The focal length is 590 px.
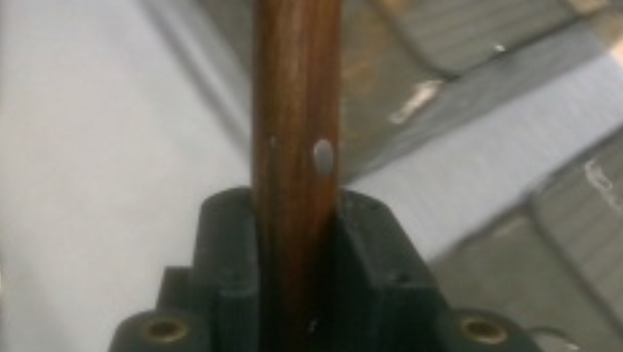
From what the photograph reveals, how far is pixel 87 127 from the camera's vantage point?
20.8cm

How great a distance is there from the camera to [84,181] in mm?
197

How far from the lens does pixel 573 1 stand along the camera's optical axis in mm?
401

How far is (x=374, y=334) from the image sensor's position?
7.1 cm

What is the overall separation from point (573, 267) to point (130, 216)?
204 mm

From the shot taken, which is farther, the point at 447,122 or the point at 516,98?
the point at 516,98

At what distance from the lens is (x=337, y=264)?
82mm

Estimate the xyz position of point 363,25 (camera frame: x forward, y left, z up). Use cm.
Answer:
(19.4, -1.6, 4.9)

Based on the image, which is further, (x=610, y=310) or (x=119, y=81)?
(x=610, y=310)

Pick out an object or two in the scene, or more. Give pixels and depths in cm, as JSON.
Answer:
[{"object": "wooden-handled utensil", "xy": [296, 36], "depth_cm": 7.5}]

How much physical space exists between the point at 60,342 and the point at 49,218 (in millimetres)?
42

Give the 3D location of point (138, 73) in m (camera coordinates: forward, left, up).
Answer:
(0.229, 0.070, 0.041)

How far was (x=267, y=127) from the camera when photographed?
77 mm

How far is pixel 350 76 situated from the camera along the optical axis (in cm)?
20.8

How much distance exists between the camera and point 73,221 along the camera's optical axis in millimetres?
188

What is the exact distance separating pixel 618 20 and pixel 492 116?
0.235 ft

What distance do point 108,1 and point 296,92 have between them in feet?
0.644

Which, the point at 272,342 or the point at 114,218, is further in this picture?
the point at 114,218
